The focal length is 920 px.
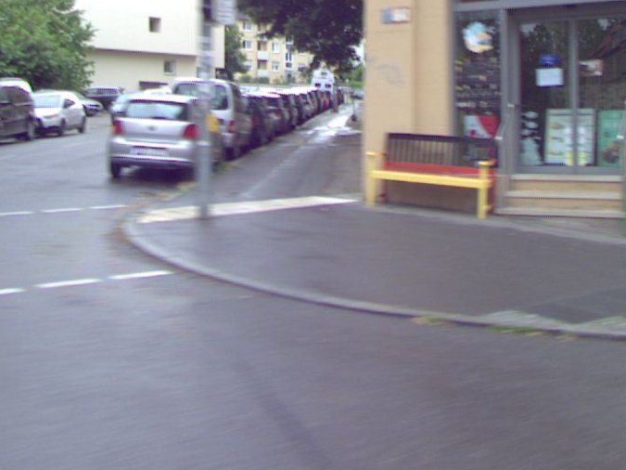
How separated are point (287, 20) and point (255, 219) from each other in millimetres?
22567

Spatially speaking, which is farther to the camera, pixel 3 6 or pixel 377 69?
pixel 3 6

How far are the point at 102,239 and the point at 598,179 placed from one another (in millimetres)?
6247

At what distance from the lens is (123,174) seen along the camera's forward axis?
1562 centimetres

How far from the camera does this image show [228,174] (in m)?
15.7

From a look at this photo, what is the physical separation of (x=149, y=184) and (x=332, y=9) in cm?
1843

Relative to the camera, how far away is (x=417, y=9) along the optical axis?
12.3m

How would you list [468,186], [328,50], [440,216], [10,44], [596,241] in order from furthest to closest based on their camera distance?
[10,44]
[328,50]
[468,186]
[440,216]
[596,241]

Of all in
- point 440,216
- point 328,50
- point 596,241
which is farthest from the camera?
point 328,50

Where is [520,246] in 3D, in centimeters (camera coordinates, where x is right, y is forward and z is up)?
(196, 911, -8)

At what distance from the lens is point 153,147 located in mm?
15258

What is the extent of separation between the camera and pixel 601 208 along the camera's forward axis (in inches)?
442

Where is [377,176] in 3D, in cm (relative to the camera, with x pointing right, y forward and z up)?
(85, 1257, 77)

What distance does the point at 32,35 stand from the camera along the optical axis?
178ft

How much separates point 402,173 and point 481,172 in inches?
38.2

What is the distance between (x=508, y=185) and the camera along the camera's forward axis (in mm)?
12073

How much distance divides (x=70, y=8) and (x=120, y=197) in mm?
62665

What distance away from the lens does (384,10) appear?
12402 millimetres

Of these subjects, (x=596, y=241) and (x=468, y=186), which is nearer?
(x=596, y=241)

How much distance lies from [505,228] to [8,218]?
5.56m

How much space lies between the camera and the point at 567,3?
12.1 meters

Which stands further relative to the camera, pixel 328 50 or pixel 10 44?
pixel 10 44

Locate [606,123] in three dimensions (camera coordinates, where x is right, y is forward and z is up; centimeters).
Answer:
(391, 1265, 147)
